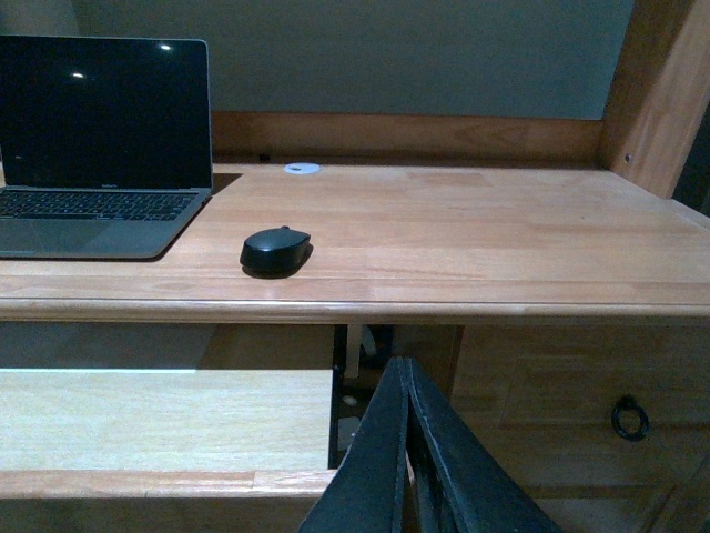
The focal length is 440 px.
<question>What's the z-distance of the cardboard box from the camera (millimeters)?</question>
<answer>I can't answer that: there isn't a cardboard box in the photo.</answer>
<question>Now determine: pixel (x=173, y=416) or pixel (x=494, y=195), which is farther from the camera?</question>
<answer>pixel (x=494, y=195)</answer>
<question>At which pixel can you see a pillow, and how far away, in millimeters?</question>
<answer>I can't spot any pillow.</answer>
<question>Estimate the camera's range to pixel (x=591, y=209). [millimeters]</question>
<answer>614 millimetres</answer>
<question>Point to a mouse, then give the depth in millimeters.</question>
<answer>(x=275, y=249), 426 millimetres</answer>
